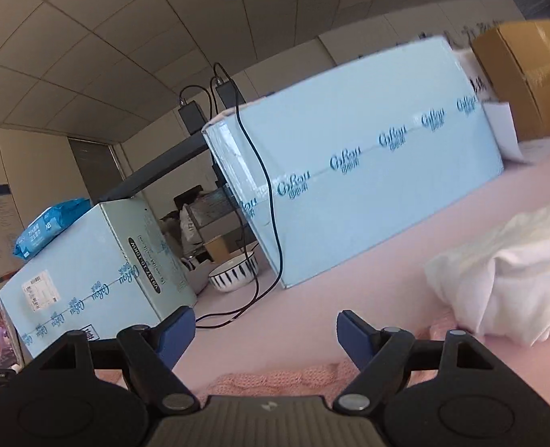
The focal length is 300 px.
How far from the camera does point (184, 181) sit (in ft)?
12.843

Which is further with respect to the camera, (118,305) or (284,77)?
(284,77)

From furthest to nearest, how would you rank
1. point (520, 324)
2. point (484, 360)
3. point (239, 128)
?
point (239, 128) > point (520, 324) > point (484, 360)

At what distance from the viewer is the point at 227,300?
0.546 meters

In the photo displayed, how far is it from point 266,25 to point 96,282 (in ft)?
11.203

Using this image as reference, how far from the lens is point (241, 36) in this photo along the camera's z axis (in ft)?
9.680

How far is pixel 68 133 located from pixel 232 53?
2179mm

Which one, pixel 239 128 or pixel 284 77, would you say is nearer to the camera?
pixel 239 128

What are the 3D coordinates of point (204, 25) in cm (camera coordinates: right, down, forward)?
(-65.9, -193.3, 239.4)

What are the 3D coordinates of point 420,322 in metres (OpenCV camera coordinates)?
(0.118, 0.078, 0.214)

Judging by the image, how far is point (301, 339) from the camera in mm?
289

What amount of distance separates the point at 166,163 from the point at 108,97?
9.819ft

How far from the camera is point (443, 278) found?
18.9 cm

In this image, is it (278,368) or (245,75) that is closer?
(278,368)

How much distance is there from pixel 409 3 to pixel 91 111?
4572 mm

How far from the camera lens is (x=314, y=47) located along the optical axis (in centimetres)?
375.7

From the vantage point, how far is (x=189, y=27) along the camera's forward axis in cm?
231.4

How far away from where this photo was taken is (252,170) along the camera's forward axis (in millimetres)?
431

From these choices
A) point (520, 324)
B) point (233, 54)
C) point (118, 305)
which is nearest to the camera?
point (520, 324)

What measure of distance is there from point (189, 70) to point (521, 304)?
374.1 centimetres

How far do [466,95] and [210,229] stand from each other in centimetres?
225.8

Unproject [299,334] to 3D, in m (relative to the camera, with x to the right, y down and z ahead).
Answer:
(0.026, 0.117, 0.301)

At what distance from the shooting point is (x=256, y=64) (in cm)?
384.0
